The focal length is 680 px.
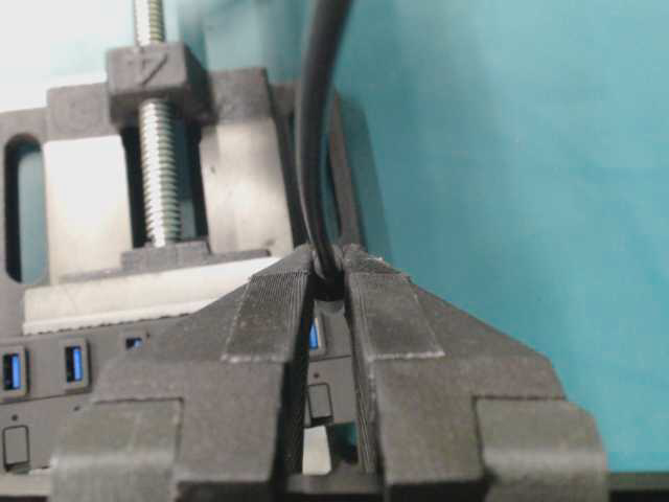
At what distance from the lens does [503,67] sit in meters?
0.348

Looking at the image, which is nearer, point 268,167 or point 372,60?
point 268,167

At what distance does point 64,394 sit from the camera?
0.234 m

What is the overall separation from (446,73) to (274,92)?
3.53 inches

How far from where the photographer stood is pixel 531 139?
338 millimetres

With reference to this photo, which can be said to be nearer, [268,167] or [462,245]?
[268,167]

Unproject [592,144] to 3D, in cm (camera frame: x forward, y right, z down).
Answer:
(33.9, 13.1, -5.7)

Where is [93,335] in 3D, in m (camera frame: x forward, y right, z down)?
(0.241, -0.084, 0.027)

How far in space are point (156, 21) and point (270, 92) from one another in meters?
0.058

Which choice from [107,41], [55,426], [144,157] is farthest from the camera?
[107,41]

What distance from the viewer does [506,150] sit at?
33.6cm

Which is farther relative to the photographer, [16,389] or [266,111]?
[266,111]

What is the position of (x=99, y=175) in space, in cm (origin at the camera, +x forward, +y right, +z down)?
(28.6, -9.7, -3.5)

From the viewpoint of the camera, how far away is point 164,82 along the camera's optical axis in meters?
0.279

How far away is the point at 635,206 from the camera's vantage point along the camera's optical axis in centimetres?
33.2

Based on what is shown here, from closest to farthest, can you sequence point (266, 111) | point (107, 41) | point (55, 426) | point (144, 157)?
point (55, 426)
point (144, 157)
point (266, 111)
point (107, 41)

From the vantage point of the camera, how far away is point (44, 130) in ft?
1.024

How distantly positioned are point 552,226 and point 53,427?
9.21 inches

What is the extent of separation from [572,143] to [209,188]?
18.2 centimetres

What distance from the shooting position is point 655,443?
0.301 m

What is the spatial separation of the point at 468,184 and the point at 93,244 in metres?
0.174

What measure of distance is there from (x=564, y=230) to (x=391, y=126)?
0.098m

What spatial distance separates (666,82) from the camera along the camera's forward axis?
0.352 m
